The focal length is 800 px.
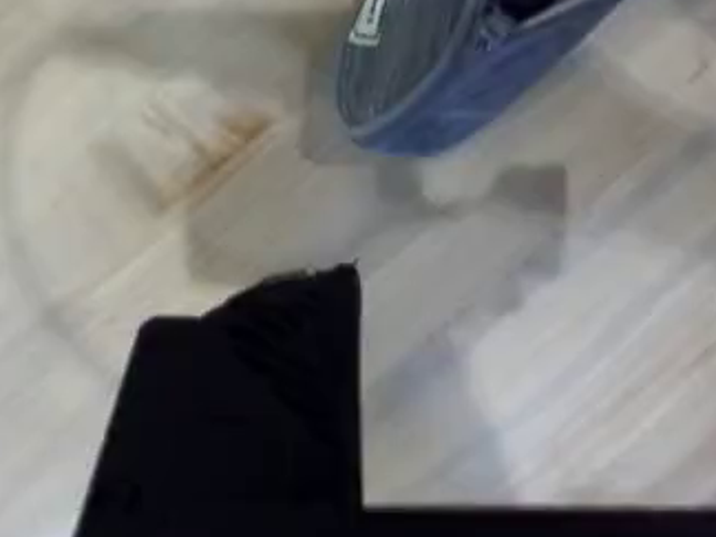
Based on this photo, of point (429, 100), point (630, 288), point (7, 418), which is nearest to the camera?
point (429, 100)

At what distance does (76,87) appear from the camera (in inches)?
15.03

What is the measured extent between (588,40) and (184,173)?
21.9cm

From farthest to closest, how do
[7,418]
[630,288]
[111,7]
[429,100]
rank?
1. [630,288]
2. [7,418]
3. [111,7]
4. [429,100]

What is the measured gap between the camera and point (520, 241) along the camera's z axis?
426 millimetres

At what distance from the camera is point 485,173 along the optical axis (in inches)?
16.43

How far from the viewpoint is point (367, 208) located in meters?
0.412

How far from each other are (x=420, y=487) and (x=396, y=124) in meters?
0.207

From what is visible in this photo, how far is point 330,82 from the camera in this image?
397 mm

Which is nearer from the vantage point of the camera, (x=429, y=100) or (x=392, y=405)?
(x=429, y=100)

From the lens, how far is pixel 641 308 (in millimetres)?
443

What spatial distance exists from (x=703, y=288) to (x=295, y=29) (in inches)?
10.34

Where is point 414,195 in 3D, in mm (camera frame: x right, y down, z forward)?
(29, -38, 414)

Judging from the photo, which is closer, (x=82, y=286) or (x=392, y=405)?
(x=82, y=286)

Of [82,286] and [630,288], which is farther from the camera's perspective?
[630,288]

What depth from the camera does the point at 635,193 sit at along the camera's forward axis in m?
0.430

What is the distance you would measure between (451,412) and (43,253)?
0.225 m

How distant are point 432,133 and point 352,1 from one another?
8.6 centimetres

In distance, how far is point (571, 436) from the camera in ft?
1.474

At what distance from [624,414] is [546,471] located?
2.11 inches

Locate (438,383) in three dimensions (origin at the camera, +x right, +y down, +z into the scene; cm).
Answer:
(4.3, 6.1, 43.3)

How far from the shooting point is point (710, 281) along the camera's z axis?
0.446m

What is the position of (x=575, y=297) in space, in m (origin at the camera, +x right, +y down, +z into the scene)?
(0.118, 0.015, 0.436)
